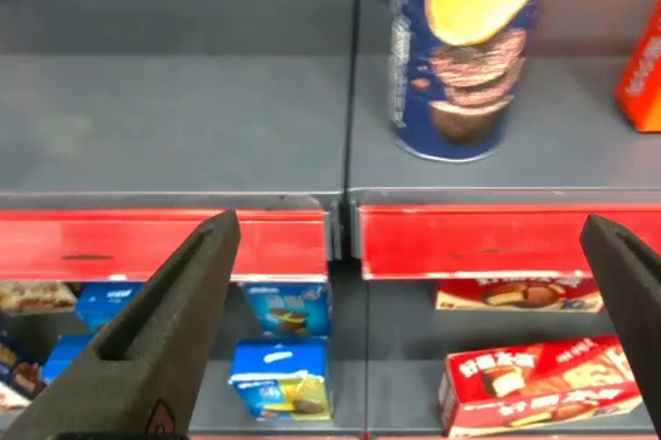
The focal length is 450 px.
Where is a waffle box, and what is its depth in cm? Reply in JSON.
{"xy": [279, 365], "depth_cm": 46.3}
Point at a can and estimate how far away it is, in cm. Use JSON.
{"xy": [460, 34], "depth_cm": 19.3}
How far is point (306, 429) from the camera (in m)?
0.536
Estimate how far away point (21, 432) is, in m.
0.064
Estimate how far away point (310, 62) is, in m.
0.303
